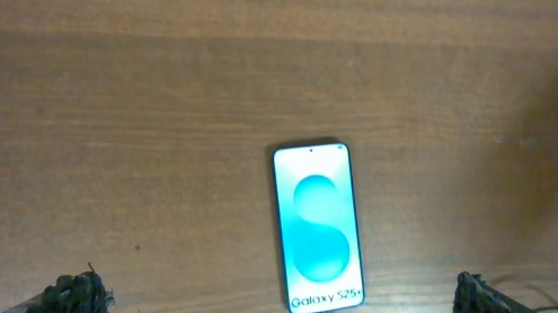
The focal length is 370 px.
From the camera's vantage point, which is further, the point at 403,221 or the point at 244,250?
the point at 403,221

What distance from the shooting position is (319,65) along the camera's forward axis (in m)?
0.364

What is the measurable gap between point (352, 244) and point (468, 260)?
135 mm

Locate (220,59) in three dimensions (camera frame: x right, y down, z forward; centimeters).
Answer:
(-5.5, -9.2, 34.9)

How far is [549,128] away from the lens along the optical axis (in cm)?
40.4

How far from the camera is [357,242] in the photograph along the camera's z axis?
0.351 meters

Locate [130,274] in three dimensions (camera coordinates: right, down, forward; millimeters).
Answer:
(-132, 105, 324)

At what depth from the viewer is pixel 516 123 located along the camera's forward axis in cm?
39.7

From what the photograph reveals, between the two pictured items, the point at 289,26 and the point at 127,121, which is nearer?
the point at 127,121

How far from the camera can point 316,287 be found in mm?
341

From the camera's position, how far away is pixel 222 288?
0.336 m

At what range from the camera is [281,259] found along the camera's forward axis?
0.346m

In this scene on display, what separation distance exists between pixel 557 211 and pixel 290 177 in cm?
31.0

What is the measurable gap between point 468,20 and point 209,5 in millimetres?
275

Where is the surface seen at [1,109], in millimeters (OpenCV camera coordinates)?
(-237, -40, 316)

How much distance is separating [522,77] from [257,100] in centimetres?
29.9

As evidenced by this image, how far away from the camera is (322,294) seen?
342 mm

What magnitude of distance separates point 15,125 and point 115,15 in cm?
13.0

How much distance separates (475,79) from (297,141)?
0.688 ft

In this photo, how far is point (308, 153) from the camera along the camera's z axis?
0.346 metres
